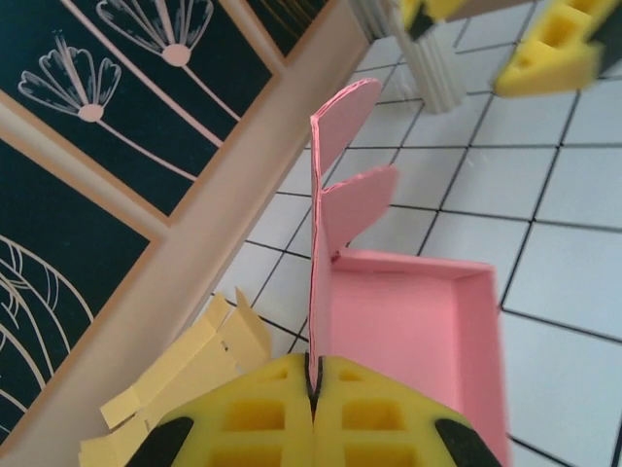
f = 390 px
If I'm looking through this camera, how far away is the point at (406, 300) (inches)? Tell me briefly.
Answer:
The camera is separated from the point at (406, 300) by 10.3 inches.
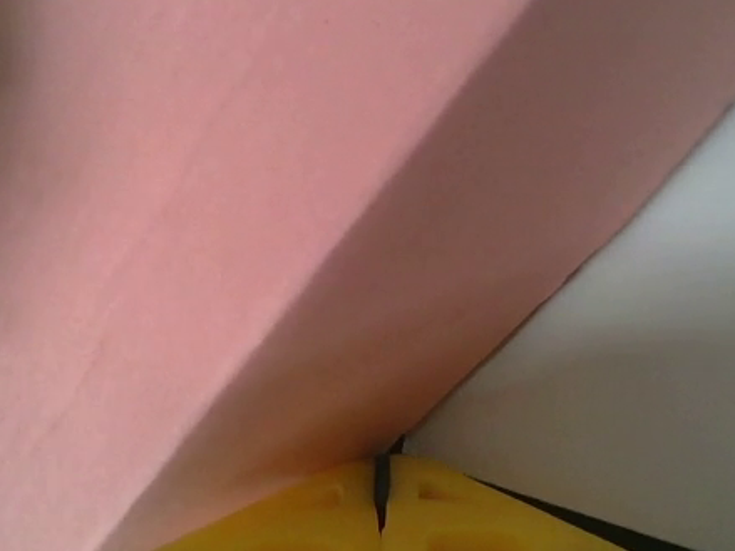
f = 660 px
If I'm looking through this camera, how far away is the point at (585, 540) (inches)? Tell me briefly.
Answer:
The camera is separated from the point at (585, 540) by 2.7 inches.
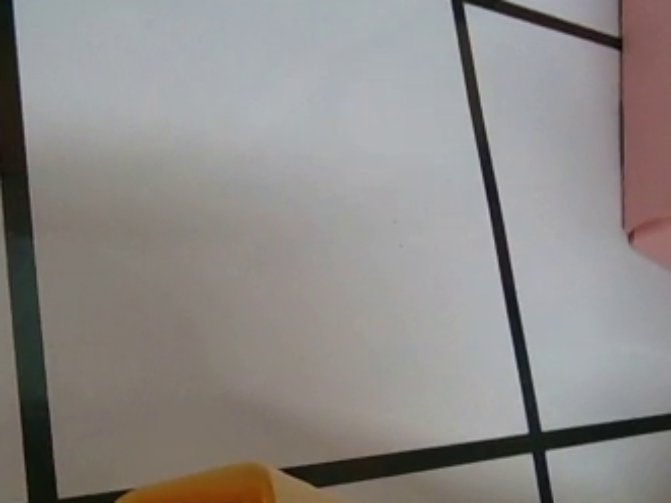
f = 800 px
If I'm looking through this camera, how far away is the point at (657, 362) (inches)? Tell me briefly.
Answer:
The camera is separated from the point at (657, 362) by 7.7 inches.
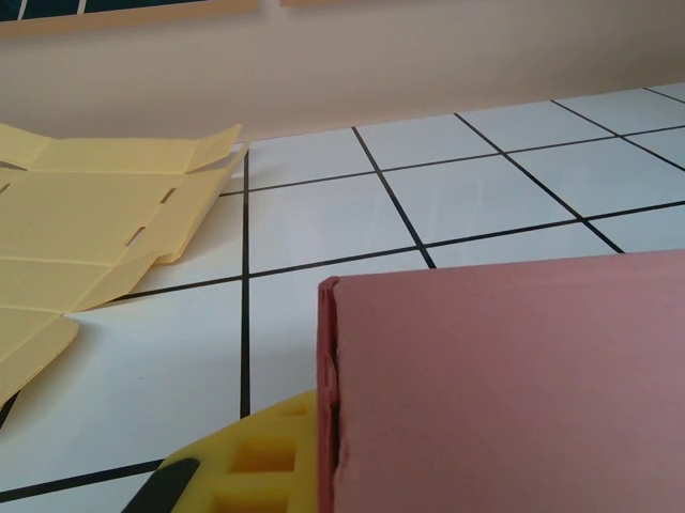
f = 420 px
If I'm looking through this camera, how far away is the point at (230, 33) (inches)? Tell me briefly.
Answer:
The camera is separated from the point at (230, 33) by 14.6 inches.
